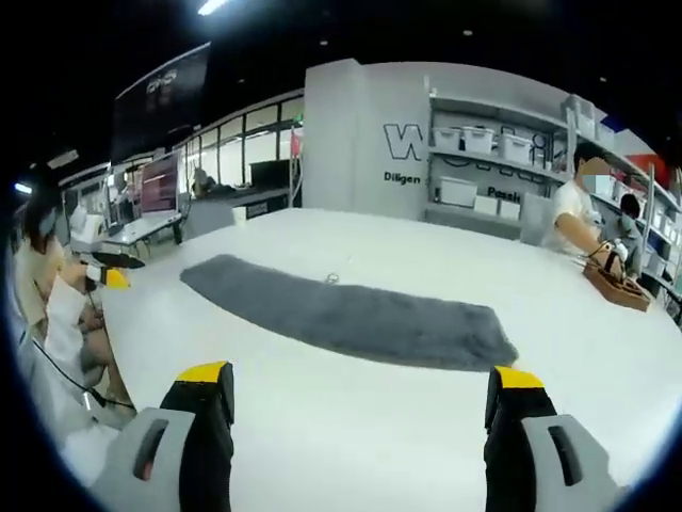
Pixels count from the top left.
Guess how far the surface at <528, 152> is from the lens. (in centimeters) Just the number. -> 141
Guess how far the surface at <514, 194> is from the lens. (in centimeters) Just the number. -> 212
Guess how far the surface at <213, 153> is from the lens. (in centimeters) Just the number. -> 439
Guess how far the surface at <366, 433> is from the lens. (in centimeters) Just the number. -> 19
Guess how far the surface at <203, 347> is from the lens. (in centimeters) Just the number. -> 28
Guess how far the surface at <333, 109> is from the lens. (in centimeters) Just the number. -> 248
